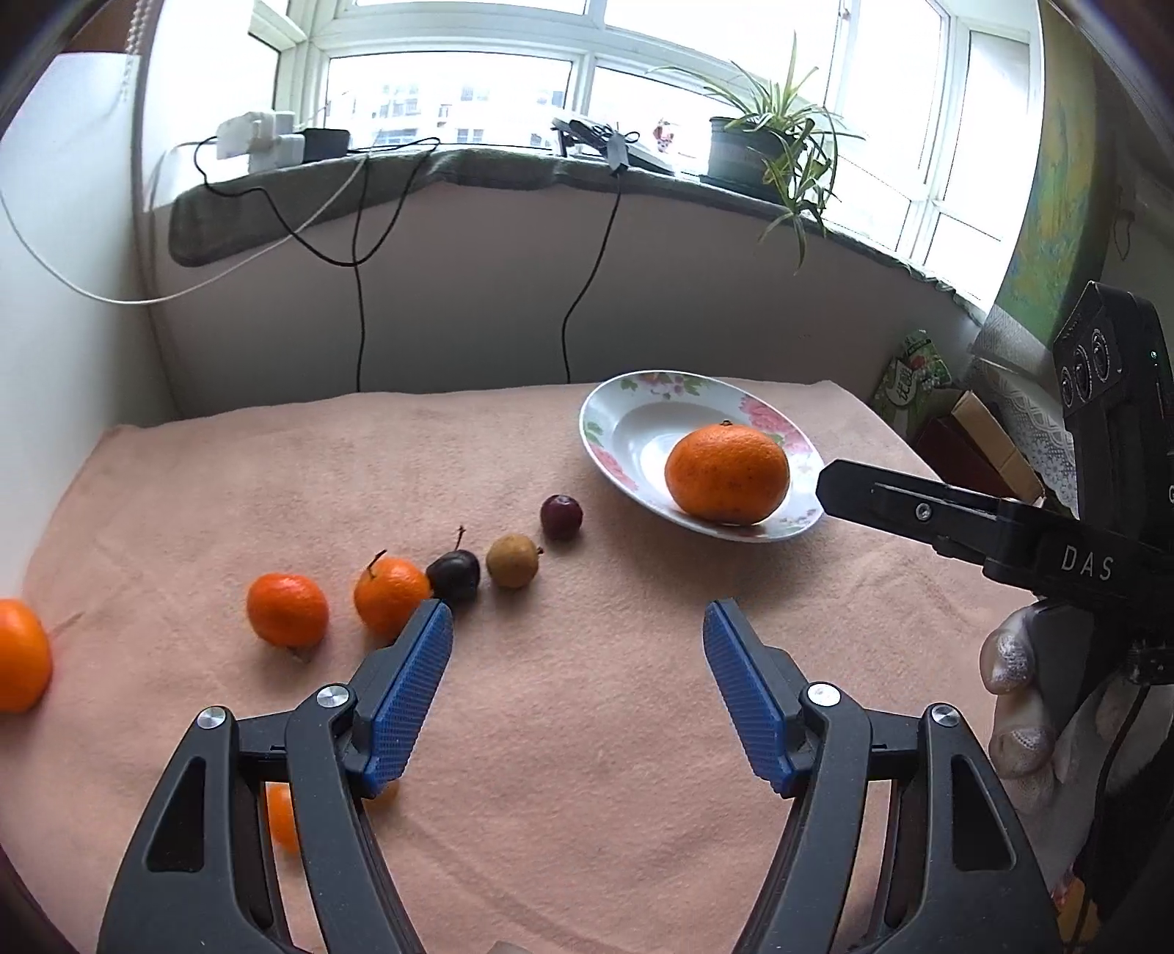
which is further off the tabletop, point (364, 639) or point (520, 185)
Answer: Point (520, 185)
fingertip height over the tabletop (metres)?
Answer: About 0.076m
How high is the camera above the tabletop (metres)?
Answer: About 0.188m
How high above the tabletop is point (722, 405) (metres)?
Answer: About 0.022m
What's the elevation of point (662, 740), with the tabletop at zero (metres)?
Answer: About 0.000m
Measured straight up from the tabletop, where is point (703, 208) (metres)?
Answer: About 0.160m
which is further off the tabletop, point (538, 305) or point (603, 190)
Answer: Point (603, 190)
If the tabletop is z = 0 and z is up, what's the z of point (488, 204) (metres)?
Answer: About 0.136m
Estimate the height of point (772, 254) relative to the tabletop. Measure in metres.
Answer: About 0.121m
